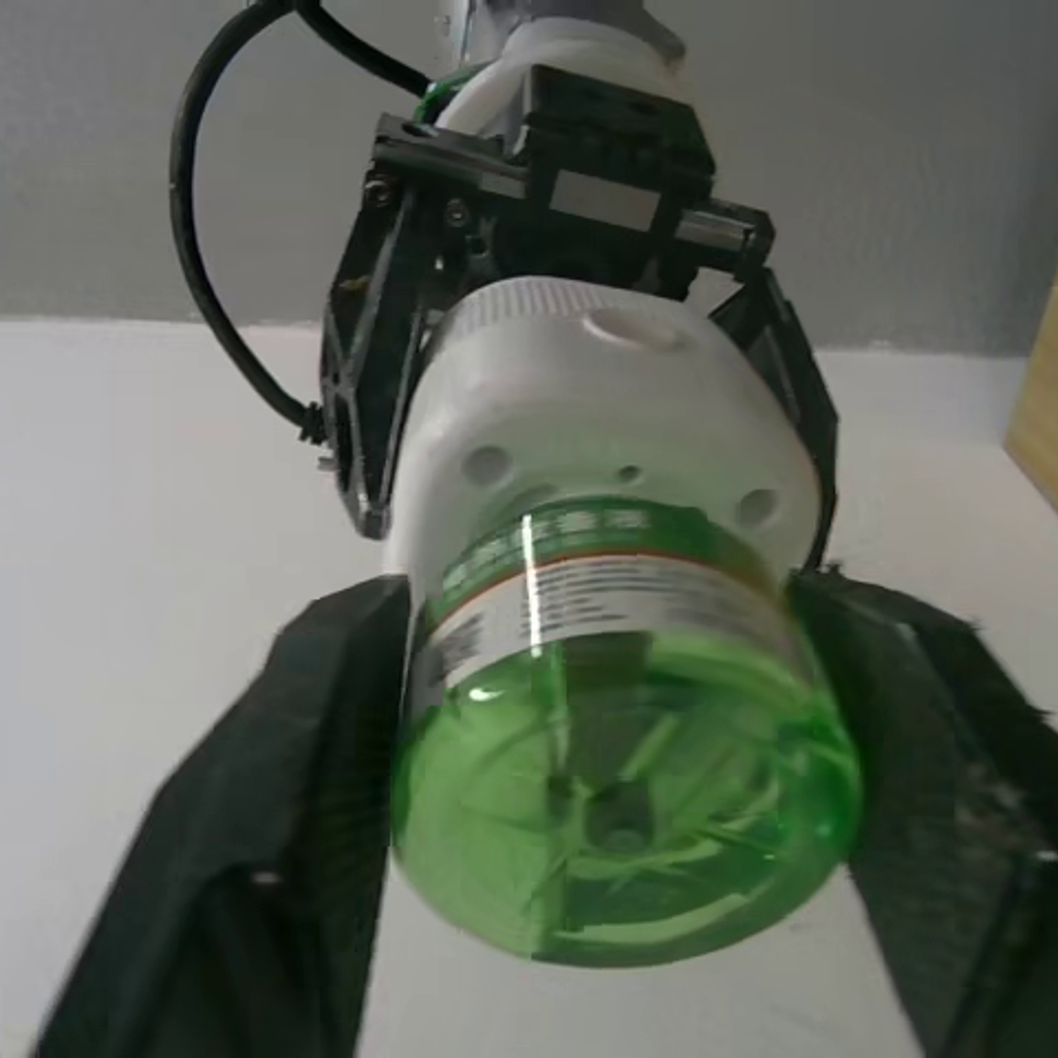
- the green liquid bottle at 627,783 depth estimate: 7.6 cm
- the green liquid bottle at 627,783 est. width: 3.8 cm
